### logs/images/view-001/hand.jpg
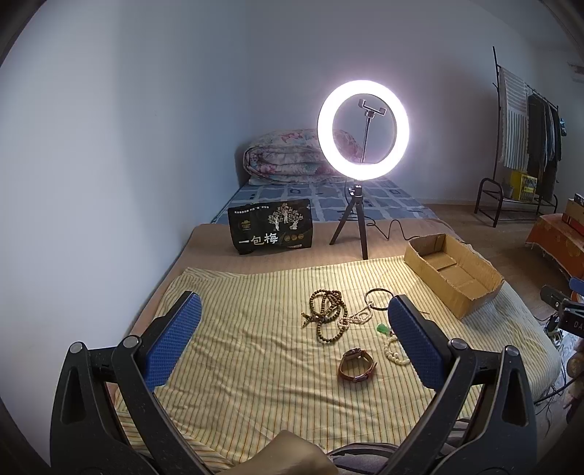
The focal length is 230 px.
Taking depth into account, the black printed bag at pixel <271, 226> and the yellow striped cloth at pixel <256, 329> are 30.6 cm apart.
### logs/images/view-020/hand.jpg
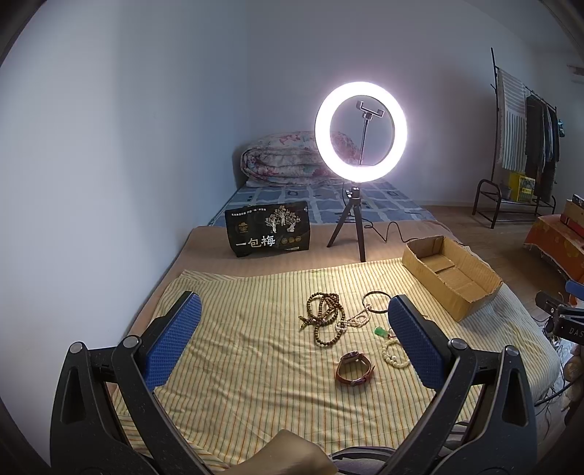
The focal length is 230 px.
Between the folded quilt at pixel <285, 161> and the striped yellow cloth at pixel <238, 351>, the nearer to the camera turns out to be the striped yellow cloth.
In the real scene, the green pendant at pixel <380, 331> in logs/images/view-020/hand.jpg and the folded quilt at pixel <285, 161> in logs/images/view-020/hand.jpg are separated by 114.5 cm, point to point.
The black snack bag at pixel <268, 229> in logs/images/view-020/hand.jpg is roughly 12.5 cm across.
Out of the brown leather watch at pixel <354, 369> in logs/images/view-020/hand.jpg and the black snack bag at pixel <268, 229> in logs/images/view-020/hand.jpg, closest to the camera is the brown leather watch.
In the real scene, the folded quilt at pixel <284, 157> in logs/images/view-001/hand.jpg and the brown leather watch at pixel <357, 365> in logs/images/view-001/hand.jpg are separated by 120.8 cm, point to point.
